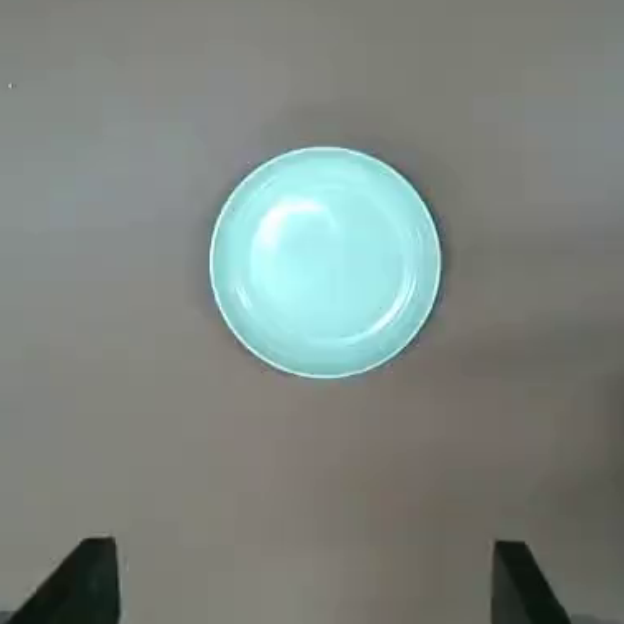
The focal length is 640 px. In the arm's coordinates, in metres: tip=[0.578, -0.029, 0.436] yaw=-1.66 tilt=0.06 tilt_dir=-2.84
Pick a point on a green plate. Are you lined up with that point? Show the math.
Green plate: at (327, 263)
Spot straight below the gripper: (331, 315)
Error right in the image ≈ -0.004 m
Error up in the image ≈ 0.046 m
Image right, in the arm's axes = (cos(yaw), sin(yaw)) = (cos(-1.66), sin(-1.66)) = (-0.089, -0.996)
Image up, in the arm's axes = (-sin(yaw), cos(yaw)) = (0.996, -0.089)
Move = error right × image right + error up × image up = -0.004 × (-0.089, -0.996) + 0.046 × (0.996, -0.089) = (0.046, 0.000) m
Target = tip + move = (0.578, -0.029) + (0.046, 0.000) = (0.624, -0.029) m
Distance to move = √(0.046² + 0.000²) = 0.046 m
Lined up (within 0.02 m)? 0.046 ≥ 0.02, so no
